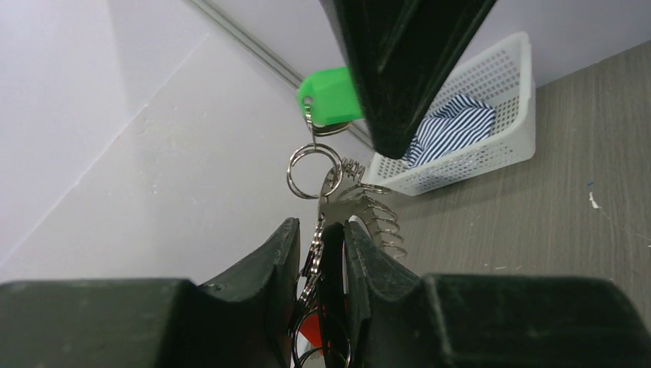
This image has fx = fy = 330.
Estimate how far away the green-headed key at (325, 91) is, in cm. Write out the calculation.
Real size: about 2.3 cm
Edge pixels: (319, 70), (335, 124)
Size in the image = sqrt((335 - 319)^2 + (124 - 70)^2) = 56 px
Depth = focal length * real size / size in the image = 330 * 2.3 / 56 = 13.6 cm
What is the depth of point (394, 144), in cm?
13.6
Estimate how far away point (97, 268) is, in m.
0.613
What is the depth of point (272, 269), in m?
0.087
